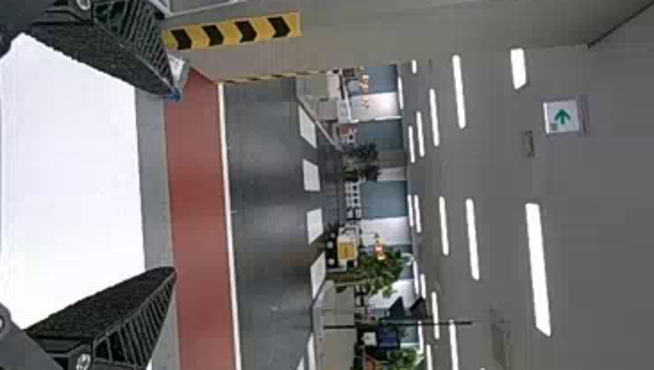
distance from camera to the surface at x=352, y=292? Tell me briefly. 9.46m.
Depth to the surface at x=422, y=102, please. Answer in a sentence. The surface at x=422, y=102 sits about 10.04m away.
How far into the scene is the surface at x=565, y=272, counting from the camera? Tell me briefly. Estimated at 3.29m.
